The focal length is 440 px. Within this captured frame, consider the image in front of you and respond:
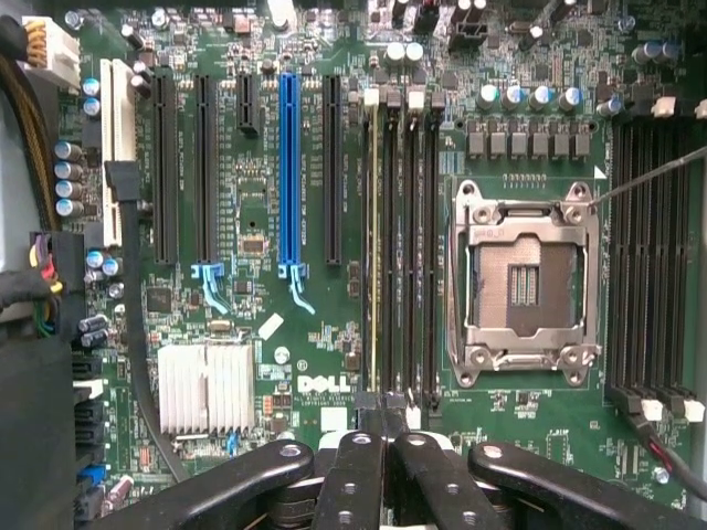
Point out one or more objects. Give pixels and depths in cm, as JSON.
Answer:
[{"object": "ram", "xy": [373, 254], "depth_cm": 20.0}, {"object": "open CPU socket", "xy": [526, 282], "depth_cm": 21.7}]

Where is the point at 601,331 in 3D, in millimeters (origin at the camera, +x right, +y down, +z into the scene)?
(128, 32, 222)

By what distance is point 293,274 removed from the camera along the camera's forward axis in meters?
0.202

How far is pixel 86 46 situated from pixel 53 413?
0.174 meters

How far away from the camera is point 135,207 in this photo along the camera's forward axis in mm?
201

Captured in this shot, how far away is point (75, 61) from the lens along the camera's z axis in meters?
0.206

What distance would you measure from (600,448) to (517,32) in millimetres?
217

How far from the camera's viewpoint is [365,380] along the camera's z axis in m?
0.219

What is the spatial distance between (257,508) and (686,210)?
9.48 inches

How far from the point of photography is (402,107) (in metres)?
0.213

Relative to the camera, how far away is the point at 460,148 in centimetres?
21.7

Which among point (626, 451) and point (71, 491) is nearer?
point (71, 491)

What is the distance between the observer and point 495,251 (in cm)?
21.6

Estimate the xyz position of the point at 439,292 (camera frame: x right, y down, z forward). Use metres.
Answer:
(0.044, 0.011, 0.219)

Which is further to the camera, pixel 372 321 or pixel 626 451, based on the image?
pixel 626 451

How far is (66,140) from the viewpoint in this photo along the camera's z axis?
214 millimetres

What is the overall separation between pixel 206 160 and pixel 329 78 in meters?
0.071
